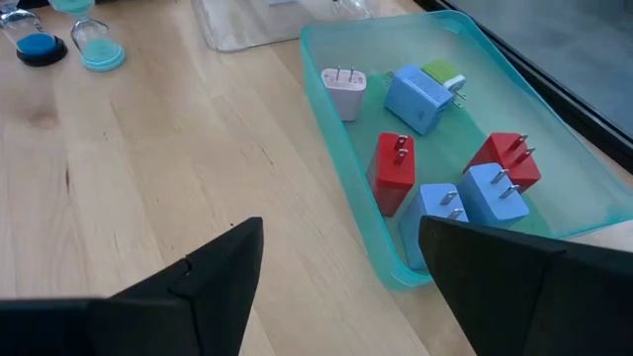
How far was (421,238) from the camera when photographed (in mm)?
106

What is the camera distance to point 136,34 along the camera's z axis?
0.393m

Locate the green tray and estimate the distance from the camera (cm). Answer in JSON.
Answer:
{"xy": [348, 187], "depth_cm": 27.7}

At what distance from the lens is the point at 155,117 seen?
1.064ft

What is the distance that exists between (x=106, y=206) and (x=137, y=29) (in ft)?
0.828

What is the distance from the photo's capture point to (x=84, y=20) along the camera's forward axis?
0.328 m

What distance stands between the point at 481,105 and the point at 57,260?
415 mm

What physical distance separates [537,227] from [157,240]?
0.324 m

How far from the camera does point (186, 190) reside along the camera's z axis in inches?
11.07

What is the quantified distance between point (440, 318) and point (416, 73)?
220mm

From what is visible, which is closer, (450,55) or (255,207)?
(255,207)

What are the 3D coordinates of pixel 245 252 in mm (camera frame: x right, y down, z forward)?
(-19, 20, 88)

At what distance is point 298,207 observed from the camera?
280 mm

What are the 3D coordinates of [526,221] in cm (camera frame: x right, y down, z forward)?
(18.9, 3.9, 28.6)

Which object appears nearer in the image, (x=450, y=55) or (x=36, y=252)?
(x=36, y=252)

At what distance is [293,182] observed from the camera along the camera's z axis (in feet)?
0.962

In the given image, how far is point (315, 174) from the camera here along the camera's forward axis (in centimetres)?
30.0

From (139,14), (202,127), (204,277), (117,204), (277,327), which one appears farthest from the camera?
(139,14)
